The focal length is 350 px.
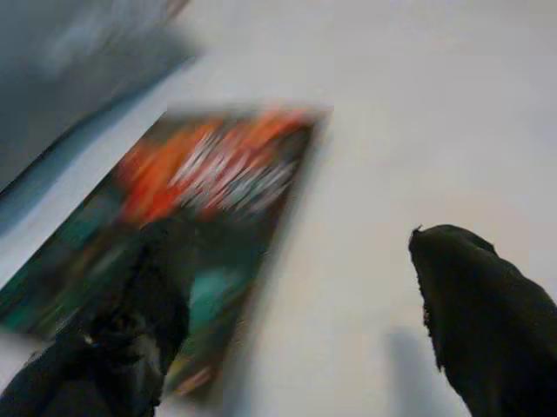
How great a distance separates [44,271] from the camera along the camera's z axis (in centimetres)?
22.6

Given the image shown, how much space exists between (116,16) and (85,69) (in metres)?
0.064

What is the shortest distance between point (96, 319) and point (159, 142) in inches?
9.93

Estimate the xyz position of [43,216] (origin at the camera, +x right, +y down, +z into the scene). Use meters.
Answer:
(-0.176, 0.007, 0.263)

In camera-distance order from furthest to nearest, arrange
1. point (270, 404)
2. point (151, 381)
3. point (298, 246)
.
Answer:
1. point (298, 246)
2. point (270, 404)
3. point (151, 381)

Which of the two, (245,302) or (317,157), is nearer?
(245,302)

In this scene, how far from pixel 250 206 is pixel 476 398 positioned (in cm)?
17.1

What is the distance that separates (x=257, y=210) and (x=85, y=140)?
20.2 centimetres

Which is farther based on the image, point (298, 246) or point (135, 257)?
point (298, 246)

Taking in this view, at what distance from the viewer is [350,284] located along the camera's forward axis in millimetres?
189

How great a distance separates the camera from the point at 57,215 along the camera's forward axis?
0.260 meters

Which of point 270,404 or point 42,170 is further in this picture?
point 42,170

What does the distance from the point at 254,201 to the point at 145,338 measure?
0.167 m

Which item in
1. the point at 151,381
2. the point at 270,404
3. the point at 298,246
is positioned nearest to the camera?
the point at 151,381

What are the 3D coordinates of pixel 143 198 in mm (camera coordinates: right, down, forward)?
(-97, -6, 251)

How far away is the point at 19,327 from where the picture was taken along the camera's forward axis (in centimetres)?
20.5

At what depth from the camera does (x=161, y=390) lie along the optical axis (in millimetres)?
72

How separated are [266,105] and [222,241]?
0.150 meters

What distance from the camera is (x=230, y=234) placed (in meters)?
0.215

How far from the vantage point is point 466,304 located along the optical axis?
0.075m

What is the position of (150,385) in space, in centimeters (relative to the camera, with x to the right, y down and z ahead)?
(-2.4, 3.4, 6.7)

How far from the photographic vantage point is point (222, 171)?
0.254m

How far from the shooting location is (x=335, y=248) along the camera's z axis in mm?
206
